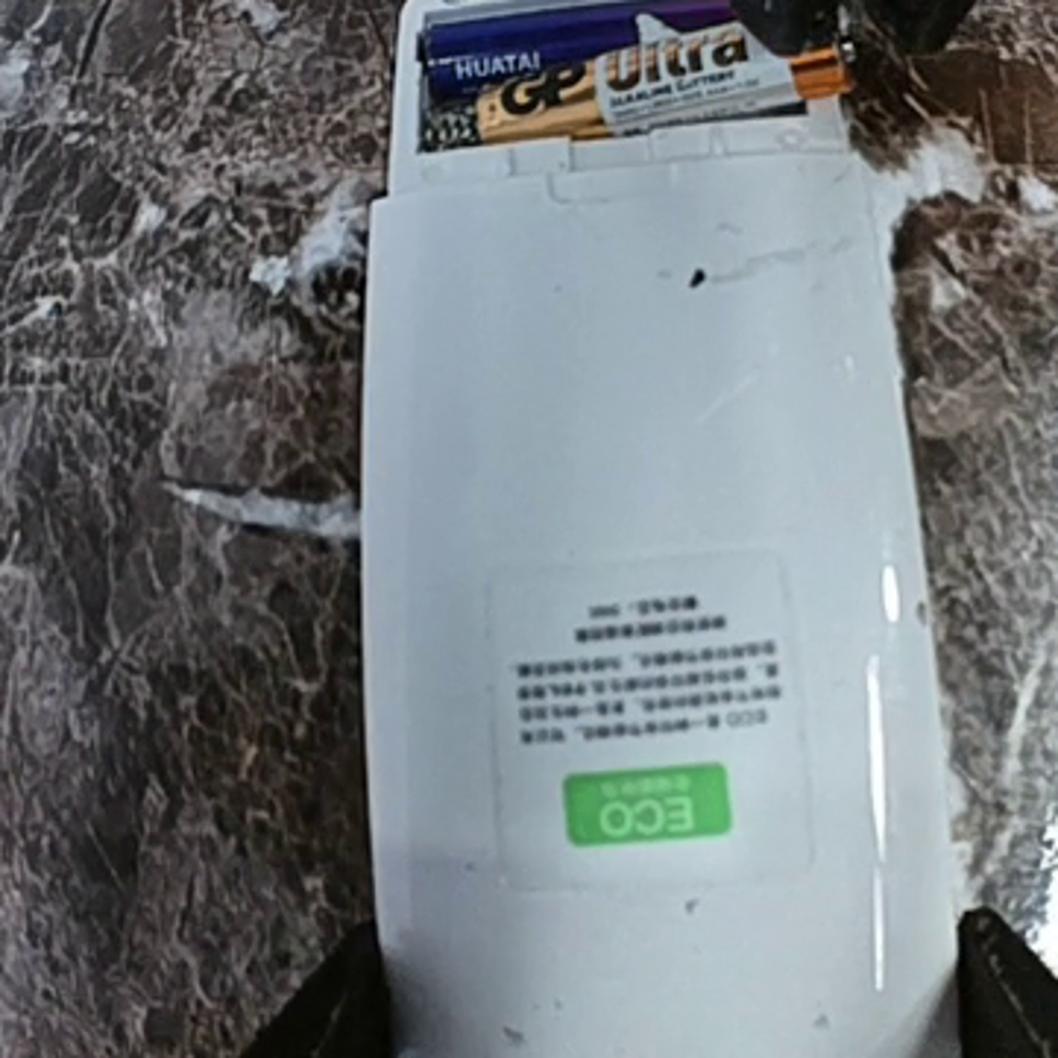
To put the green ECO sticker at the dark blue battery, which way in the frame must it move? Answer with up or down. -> Up
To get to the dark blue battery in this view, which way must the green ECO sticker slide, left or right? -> Left
